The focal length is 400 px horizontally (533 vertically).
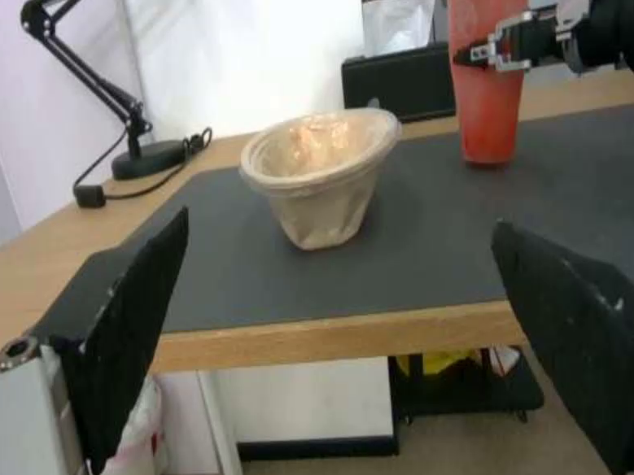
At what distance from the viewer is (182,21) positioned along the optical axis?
0.872 metres

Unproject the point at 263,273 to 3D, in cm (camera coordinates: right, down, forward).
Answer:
(-4.8, 2.4, 35.3)

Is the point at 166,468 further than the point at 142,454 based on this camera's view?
Yes

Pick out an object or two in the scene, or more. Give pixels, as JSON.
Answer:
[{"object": "tan bowl", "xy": [317, 172]}]

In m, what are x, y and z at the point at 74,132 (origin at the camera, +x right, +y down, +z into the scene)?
(-0.583, -0.190, 0.931)

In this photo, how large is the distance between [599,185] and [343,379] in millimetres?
903

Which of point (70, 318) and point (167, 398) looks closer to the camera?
point (70, 318)

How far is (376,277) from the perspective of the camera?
12.33 inches

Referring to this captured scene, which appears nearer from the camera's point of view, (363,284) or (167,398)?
(363,284)

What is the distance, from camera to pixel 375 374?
3.834 ft

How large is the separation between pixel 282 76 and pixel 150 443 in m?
0.811

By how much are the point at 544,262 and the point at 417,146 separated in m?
0.496

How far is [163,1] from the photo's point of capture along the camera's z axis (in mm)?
864

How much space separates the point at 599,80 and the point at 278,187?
712 millimetres

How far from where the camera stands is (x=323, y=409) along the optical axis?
47.97 inches

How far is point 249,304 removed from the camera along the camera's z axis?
317 mm

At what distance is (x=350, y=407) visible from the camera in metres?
1.207

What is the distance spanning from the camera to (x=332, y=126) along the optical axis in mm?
469
